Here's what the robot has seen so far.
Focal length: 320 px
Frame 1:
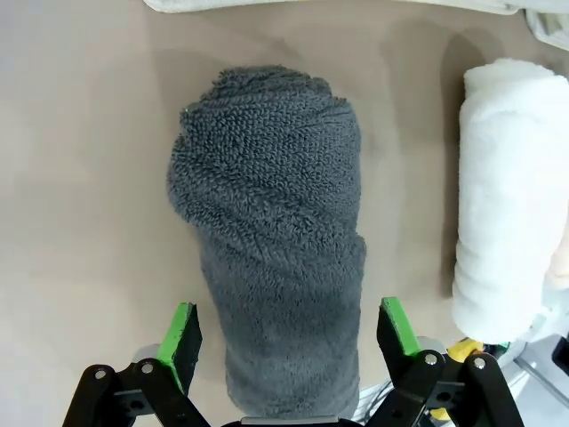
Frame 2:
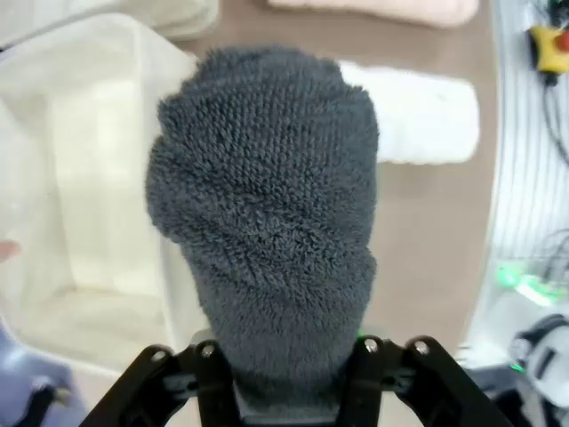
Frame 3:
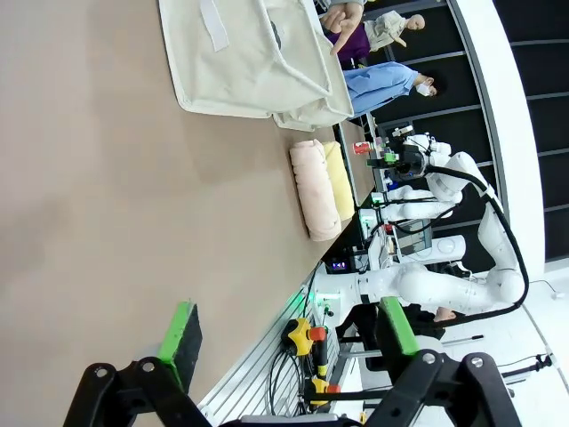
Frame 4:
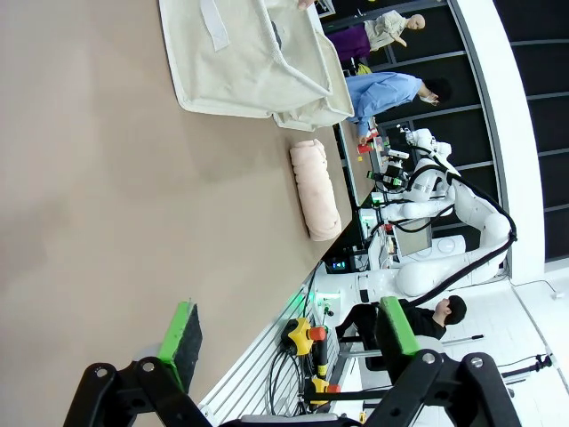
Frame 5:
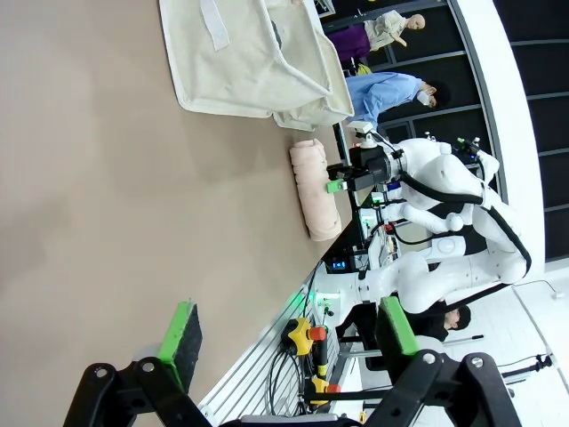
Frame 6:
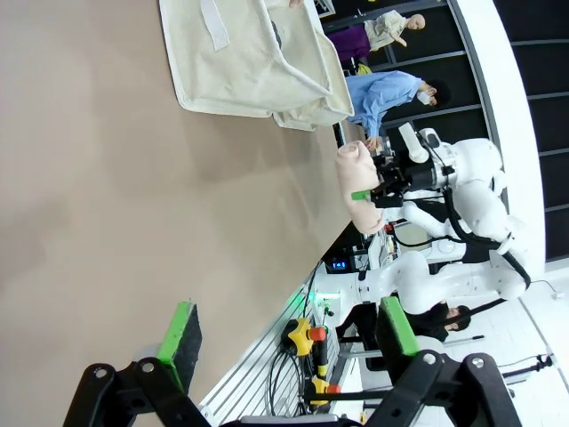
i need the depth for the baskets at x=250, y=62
32.4 cm

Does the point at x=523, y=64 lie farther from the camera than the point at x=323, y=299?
Yes

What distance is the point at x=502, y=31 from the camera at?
293.7 cm

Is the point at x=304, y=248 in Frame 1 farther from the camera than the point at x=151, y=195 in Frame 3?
No

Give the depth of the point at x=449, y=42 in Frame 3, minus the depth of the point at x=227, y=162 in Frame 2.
334.0 cm

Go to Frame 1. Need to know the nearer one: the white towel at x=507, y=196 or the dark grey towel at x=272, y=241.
The dark grey towel

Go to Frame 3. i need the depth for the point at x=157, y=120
32.4 cm

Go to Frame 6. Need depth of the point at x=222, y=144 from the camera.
44.0 cm

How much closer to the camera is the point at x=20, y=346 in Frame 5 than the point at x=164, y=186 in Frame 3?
17.2 cm

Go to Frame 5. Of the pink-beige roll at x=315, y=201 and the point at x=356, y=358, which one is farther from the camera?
The point at x=356, y=358

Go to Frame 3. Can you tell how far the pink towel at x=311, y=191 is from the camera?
66.4 cm

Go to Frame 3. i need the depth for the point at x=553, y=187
306.3 cm

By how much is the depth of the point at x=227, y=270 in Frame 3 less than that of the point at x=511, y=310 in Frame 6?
255.6 cm

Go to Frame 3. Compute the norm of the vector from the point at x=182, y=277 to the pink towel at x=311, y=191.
39.4 cm

